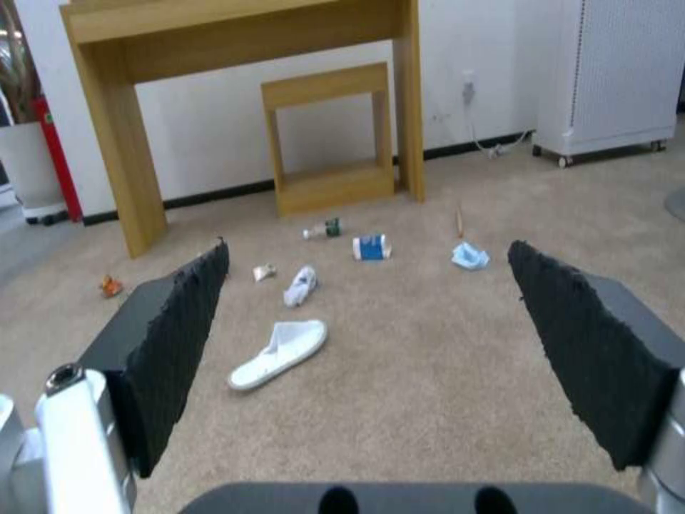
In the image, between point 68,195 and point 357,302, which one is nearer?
point 357,302

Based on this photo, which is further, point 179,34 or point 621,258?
point 179,34

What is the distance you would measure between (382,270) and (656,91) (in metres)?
1.544

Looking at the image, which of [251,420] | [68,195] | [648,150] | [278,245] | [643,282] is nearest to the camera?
[251,420]

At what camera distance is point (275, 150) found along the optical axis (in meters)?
1.659

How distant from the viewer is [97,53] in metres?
1.385

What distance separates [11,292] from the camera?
1.421 meters

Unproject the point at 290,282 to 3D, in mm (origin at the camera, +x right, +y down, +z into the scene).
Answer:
(-179, 64, 1158)

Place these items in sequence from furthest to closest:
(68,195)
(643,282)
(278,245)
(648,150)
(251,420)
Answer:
1. (68,195)
2. (648,150)
3. (278,245)
4. (643,282)
5. (251,420)

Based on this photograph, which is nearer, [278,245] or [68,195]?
[278,245]

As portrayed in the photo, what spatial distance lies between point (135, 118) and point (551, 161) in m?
2.128

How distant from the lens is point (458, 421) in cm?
64.5

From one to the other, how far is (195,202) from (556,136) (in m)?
2.028

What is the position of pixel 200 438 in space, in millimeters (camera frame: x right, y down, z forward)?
(-290, 278, 694)

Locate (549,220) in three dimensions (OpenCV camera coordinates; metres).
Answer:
(0.765, -0.100, 1.255)

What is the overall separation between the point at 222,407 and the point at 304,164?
1499 millimetres

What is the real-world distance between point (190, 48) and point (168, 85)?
0.404m

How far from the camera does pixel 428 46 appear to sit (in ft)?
6.565

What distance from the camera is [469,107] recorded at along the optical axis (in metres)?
2.107

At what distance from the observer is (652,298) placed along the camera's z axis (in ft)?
2.761

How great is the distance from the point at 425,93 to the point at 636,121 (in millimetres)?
1045

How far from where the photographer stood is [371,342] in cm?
85.6

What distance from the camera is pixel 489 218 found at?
1.338 m
